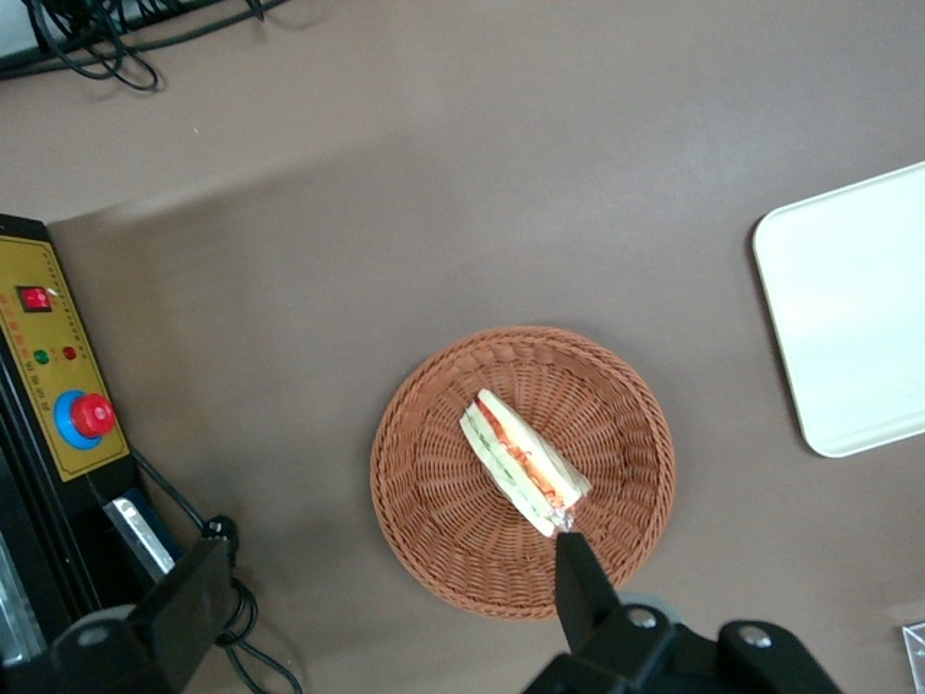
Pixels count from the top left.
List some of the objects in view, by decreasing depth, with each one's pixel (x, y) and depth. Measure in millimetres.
1. brown wicker basket: [441, 513], 592 mm
2. white plastic tray: [843, 271], 561 mm
3. yellow black control box: [41, 326], 518 mm
4. wrapped sandwich: [532, 474], 489 mm

